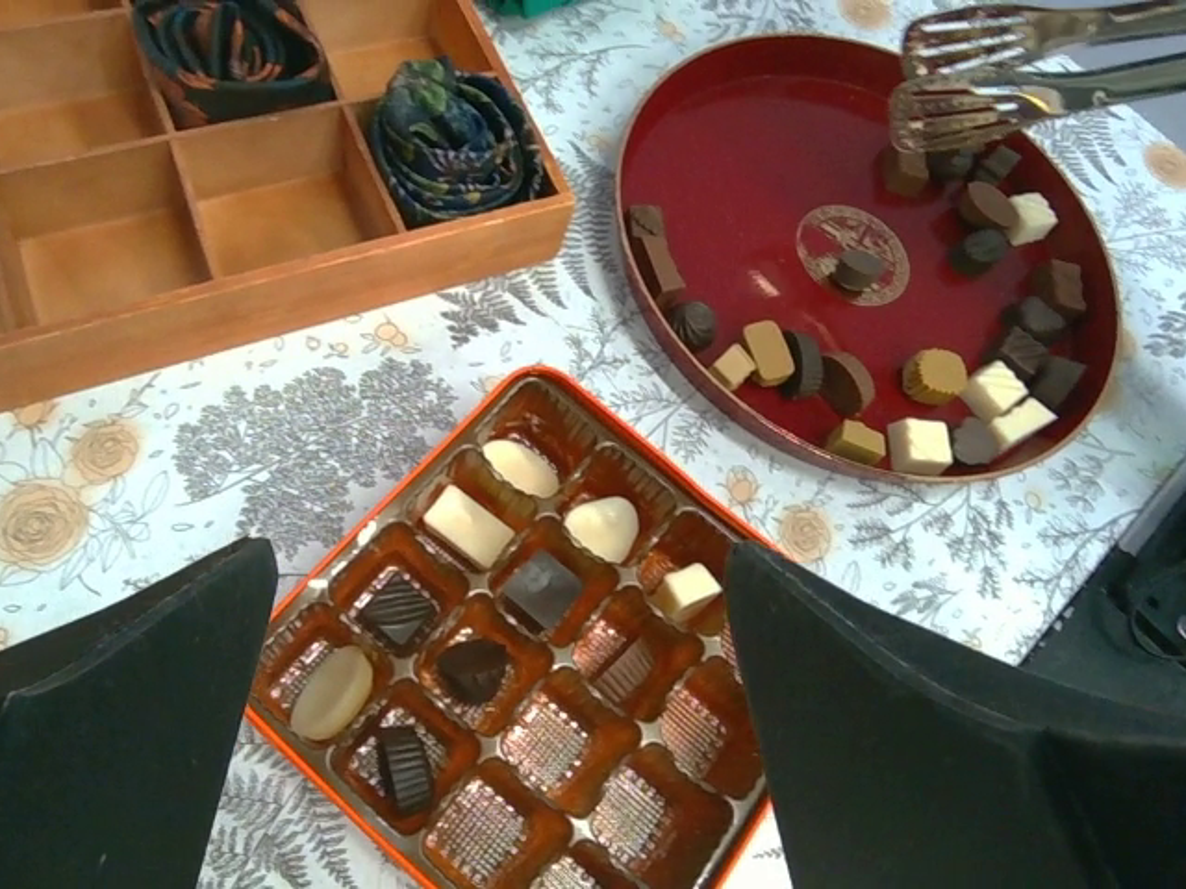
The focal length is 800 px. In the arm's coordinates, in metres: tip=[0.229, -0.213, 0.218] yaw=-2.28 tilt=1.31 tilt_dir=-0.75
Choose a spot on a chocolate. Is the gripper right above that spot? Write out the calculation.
Chocolate: at (471, 662)
Where the gripper would land: (435, 693)
Error right in the picture ≈ 0.014 m
Error up in the picture ≈ 0.012 m
Picture right, in the arm's axes = (cos(yaw), sin(yaw)) = (cos(-2.28), sin(-2.28)) = (-0.651, -0.759)
Picture up, in the arm's axes = (-sin(yaw), cos(yaw)) = (0.759, -0.651)
Move = error right * picture right + error up * picture up = 0.014 * (-0.651, -0.759) + 0.012 * (0.759, -0.651) = (0.000, -0.018) m
New position = tip + move = (0.229, -0.213) + (0.000, -0.018) = (0.229, -0.231) m
Length of the move = sqrt(0.000^2 + (-0.018)^2) = 0.018 m
Lined up (within 0.02 m)? 0.018 < 0.02, so yes
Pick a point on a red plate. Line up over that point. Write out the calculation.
Red plate: at (755, 139)
Where the gripper would land: (435, 693)
Error right in the picture ≈ 0.183 m
Error up in the picture ≈ 0.335 m
Picture right, in the arm's axes = (cos(yaw), sin(yaw)) = (cos(-2.28), sin(-2.28)) = (-0.651, -0.759)
Picture up, in the arm's axes = (-sin(yaw), cos(yaw)) = (0.759, -0.651)
Move = error right * picture right + error up * picture up = 0.183 * (-0.651, -0.759) + 0.335 * (0.759, -0.651) = (0.135, -0.357) m
New position = tip + move = (0.229, -0.213) + (0.135, -0.357) = (0.364, -0.570) m
Length of the move = sqrt(0.135^2 + (-0.357)^2) = 0.382 m
Already lined up (within 0.02 m)? 0.382 >= 0.02, so no
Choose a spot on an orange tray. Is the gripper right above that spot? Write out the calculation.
Orange tray: at (597, 791)
Where the gripper would land: (435, 693)
Error right in the picture ≈ 0.067 m
Error up in the picture ≈ -0.036 m
Picture right, in the arm's axes = (cos(yaw), sin(yaw)) = (cos(-2.28), sin(-2.28)) = (-0.651, -0.759)
Picture up, in the arm's axes = (-sin(yaw), cos(yaw)) = (0.759, -0.651)
Move = error right * picture right + error up * picture up = 0.067 * (-0.651, -0.759) + (-0.036) * (0.759, -0.651) = (-0.071, -0.027) m
New position = tip + move = (0.229, -0.213) + (-0.071, -0.027) = (0.158, -0.240) m
Length of the move = sqrt((-0.071)^2 + (-0.027)^2) = 0.076 m
Lined up (within 0.02 m)? 0.076 >= 0.02, so no
